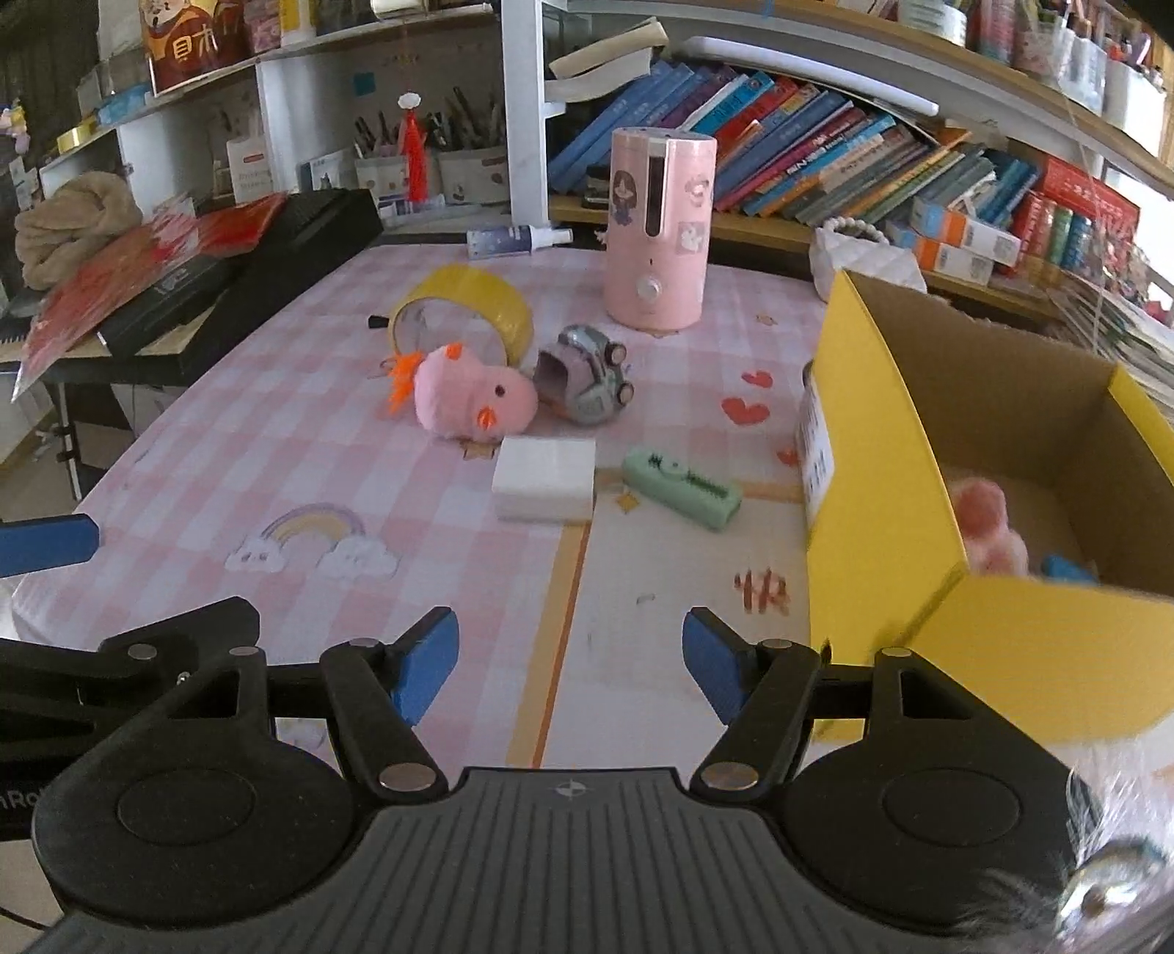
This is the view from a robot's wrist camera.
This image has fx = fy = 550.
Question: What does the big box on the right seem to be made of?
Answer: It seems to be made of cardboard.

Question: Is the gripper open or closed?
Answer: It is open.

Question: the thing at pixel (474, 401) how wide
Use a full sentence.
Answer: To grasp the thing at pixel (474, 401), the gripper must open about 5.1 cm.

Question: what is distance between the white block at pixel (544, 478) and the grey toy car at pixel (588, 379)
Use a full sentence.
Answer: Taking depth into account, the white block at pixel (544, 478) and the grey toy car at pixel (588, 379) are 7.4 cm apart.

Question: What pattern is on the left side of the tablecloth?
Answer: It has a pink and white checked pattern with a rainbow and clouds.

